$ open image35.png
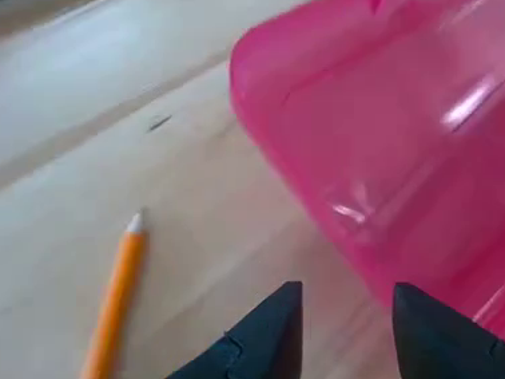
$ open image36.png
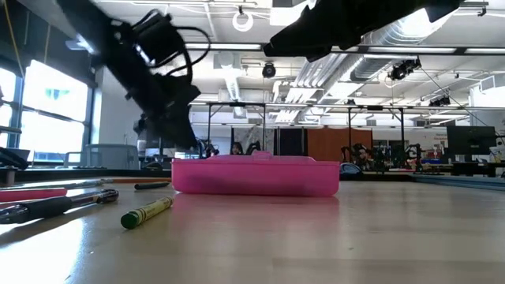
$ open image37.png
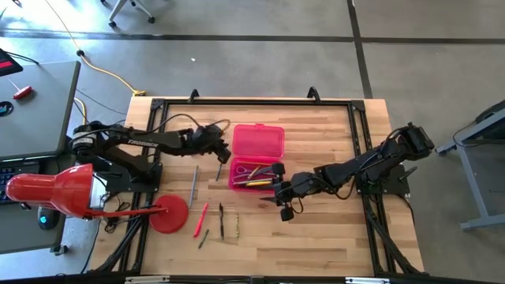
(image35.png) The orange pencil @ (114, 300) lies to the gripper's left.
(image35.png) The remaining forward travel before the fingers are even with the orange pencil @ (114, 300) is 4.5 centimetres.
